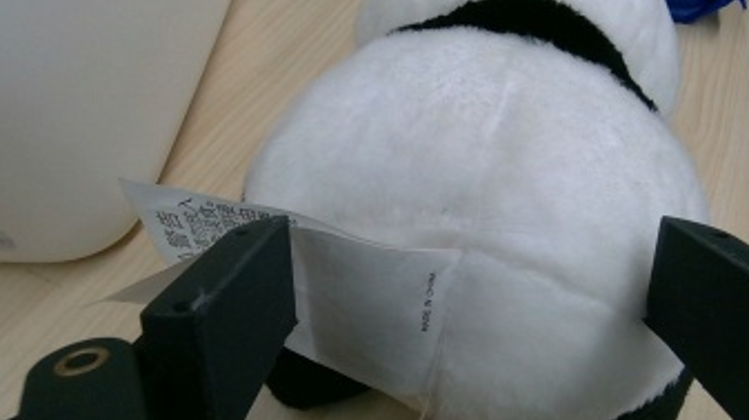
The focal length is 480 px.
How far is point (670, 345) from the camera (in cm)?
8.9
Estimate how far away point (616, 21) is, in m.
0.161
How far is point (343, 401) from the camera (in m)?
0.188
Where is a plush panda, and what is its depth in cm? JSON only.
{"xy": [478, 141], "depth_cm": 11.2}
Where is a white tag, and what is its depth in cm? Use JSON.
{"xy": [372, 285], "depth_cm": 9.2}
